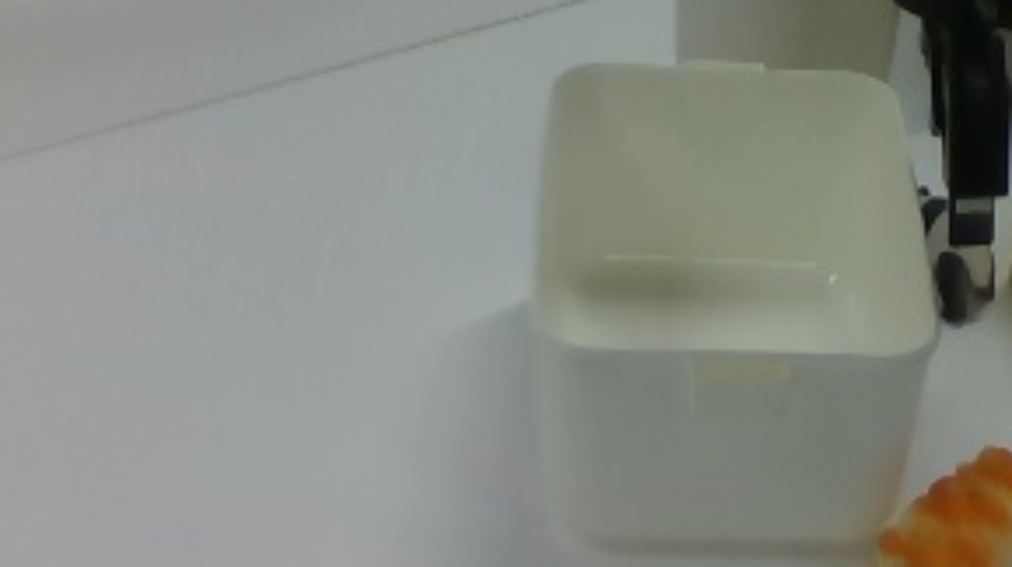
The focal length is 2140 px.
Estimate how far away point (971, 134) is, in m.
0.935
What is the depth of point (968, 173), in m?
0.956
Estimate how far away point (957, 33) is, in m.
0.944
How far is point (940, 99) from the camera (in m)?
0.969
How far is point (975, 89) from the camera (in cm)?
92.6
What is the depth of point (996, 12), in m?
0.939
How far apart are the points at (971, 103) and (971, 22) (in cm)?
3.8
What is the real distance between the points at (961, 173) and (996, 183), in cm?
1.8
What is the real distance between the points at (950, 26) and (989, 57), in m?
0.023
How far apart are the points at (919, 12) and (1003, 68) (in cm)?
5.2
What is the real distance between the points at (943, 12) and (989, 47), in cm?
2.7
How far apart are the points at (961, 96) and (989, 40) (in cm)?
3.5
